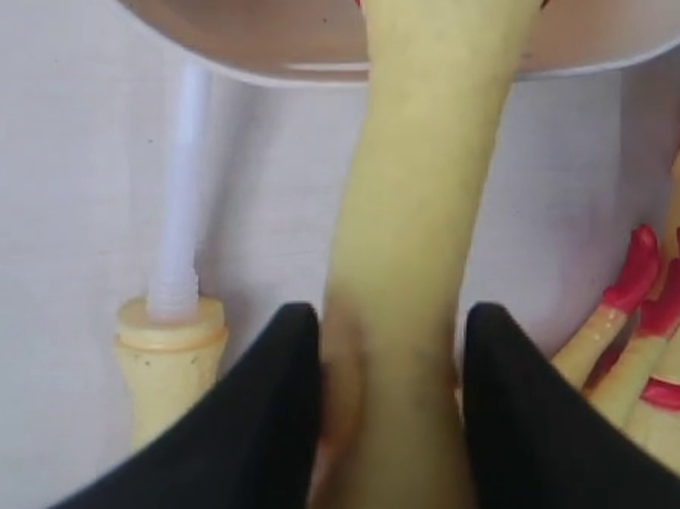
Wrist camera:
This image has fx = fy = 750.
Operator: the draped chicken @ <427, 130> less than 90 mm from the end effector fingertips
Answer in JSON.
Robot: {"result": true}
